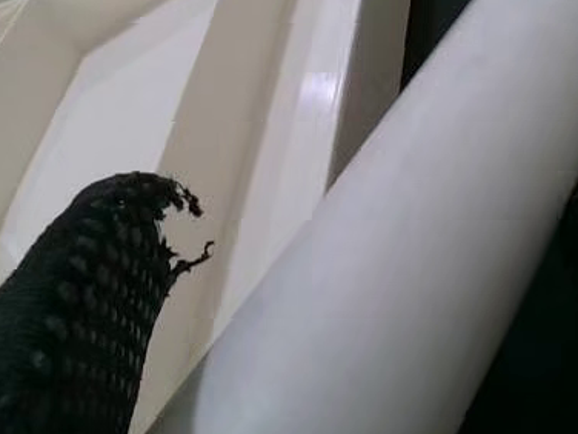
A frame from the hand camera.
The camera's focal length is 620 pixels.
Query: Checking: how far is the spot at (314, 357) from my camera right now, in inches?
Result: approximately 2.8 inches
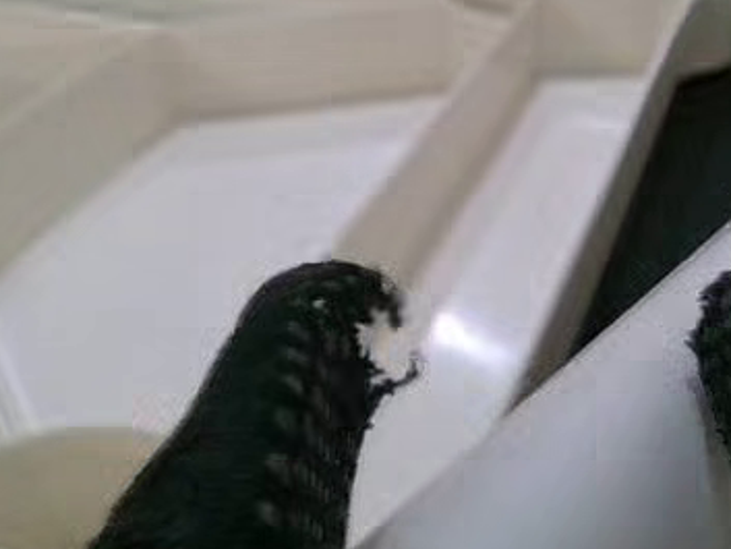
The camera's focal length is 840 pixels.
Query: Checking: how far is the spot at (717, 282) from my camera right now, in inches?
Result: approximately 3.7 inches
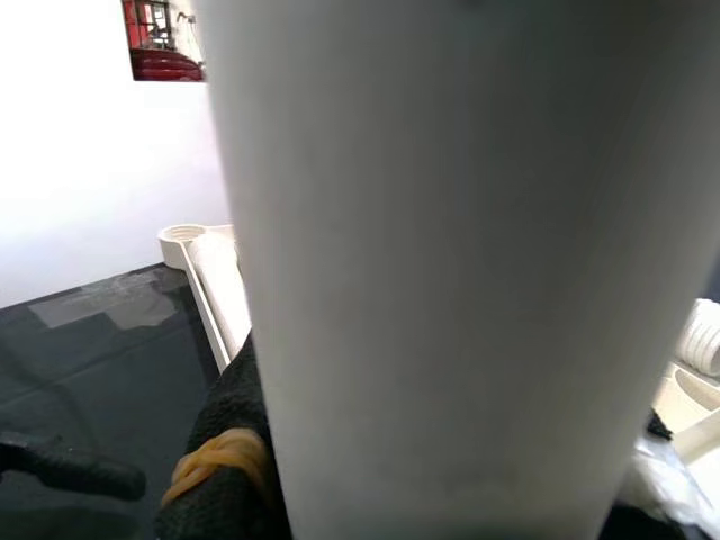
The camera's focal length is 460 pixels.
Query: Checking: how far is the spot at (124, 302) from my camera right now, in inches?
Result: approximately 19.7 inches
